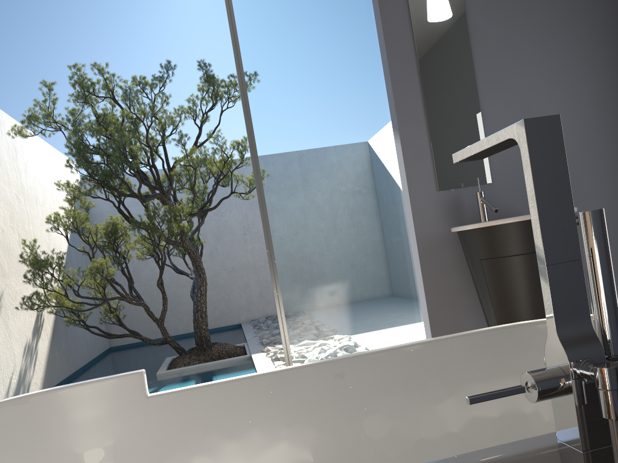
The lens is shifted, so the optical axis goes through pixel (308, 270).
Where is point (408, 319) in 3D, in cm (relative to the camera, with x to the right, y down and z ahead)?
(63, 31, 336)

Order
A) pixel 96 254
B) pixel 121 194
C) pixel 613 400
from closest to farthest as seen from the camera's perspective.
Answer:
pixel 613 400 → pixel 121 194 → pixel 96 254

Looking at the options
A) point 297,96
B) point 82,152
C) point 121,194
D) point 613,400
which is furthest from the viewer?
point 121,194

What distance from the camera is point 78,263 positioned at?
762cm

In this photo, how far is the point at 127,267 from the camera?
6.28 meters

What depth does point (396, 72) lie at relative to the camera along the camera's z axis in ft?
10.6

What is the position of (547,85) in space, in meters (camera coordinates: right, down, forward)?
(1.51, -1.17, 3.39)

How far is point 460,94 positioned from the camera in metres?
3.28

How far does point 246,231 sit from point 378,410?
763 cm

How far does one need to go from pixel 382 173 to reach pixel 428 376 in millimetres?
1962

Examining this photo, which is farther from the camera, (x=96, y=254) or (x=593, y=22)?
(x=96, y=254)

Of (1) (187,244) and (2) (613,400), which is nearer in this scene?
(2) (613,400)

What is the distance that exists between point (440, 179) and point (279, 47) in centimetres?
127

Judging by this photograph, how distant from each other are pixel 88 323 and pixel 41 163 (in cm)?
230

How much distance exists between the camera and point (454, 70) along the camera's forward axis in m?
3.27

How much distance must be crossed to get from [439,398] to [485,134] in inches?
87.6

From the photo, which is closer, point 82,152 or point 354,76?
point 354,76

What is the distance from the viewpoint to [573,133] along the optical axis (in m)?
3.42

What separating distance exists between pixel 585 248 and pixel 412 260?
266 cm

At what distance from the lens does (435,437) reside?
5.24 feet

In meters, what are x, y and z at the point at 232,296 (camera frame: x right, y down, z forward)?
(-1.29, 0.45, 9.00)

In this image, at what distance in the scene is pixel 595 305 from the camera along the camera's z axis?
0.72 m

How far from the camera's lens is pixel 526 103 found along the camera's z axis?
11.0 ft
